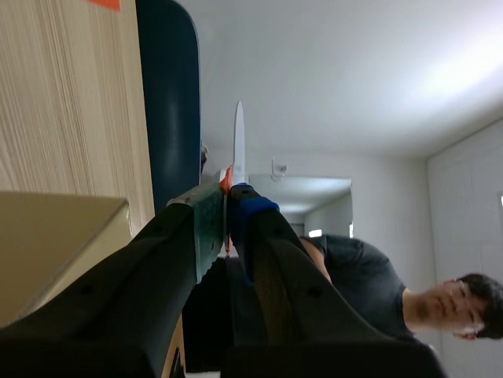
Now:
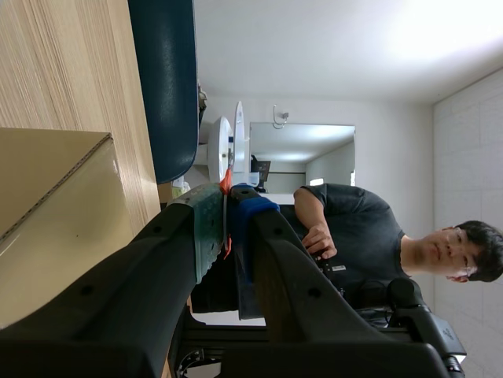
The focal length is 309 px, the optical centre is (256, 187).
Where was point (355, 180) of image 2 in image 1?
[354, 232]
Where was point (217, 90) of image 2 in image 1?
[218, 144]
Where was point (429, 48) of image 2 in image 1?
[417, 108]
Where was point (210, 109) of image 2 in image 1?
[210, 162]
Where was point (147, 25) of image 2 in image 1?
[157, 91]
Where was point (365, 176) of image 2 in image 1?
[363, 227]
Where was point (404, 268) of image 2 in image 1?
[408, 324]
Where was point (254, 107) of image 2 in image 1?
[253, 160]
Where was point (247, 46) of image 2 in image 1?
[247, 105]
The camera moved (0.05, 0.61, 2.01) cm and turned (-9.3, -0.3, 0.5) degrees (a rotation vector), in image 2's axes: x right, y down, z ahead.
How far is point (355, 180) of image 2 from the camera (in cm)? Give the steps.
Same point in image 1: (354, 232)
Lens distortion: small
Without the rotation = (354, 232) rotated by (9.3, 0.3, -0.5) degrees = (355, 181)
Disparity in y = 181 - 180 = 1 px, too small to triangulate
Depth by eye ~ 249.5 cm
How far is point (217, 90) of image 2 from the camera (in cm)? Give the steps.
Same point in image 1: (218, 144)
Lens distortion: small
Without the rotation = (218, 144) rotated by (9.3, 0.3, -0.5) degrees = (218, 92)
Disparity in y = 92 - 90 = 2 px, too small to triangulate
Depth by eye ~ 243.0 cm
